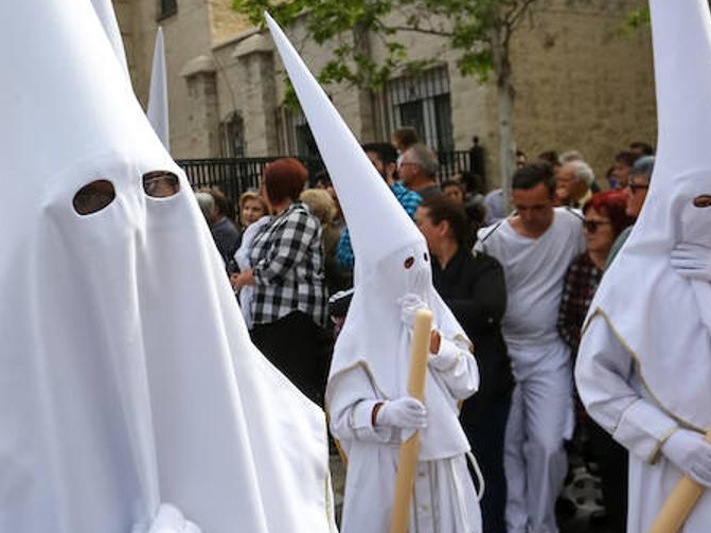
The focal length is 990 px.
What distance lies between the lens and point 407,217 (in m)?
3.94

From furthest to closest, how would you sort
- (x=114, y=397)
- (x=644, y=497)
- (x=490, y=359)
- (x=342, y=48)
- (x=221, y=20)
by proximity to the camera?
(x=221, y=20) → (x=342, y=48) → (x=490, y=359) → (x=644, y=497) → (x=114, y=397)

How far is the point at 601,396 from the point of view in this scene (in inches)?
127

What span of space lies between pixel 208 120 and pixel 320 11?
767 centimetres

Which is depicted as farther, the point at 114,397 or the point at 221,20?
the point at 221,20

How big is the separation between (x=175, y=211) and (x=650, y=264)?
2.10 metres

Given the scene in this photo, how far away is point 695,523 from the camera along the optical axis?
118 inches

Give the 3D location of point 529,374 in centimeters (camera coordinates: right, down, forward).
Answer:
(97, 61, 562)

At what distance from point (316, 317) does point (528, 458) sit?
1627 mm

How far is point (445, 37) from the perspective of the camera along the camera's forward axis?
14.9 metres

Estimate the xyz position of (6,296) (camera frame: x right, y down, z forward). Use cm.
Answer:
(-53, 4, 147)

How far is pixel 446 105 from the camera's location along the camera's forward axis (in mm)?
16124

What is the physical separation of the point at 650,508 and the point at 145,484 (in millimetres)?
2127

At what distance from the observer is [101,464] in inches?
58.4

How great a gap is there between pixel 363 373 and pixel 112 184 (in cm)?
248

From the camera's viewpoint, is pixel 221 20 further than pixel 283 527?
Yes

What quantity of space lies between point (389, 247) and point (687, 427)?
1289 millimetres

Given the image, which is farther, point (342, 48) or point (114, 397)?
point (342, 48)

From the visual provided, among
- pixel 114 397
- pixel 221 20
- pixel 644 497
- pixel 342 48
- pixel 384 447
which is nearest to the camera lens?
pixel 114 397

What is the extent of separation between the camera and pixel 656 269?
3.23 meters

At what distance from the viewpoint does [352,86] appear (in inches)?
654

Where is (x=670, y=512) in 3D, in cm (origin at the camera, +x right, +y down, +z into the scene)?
(92, 72, 292)

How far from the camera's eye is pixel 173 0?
71.5 feet
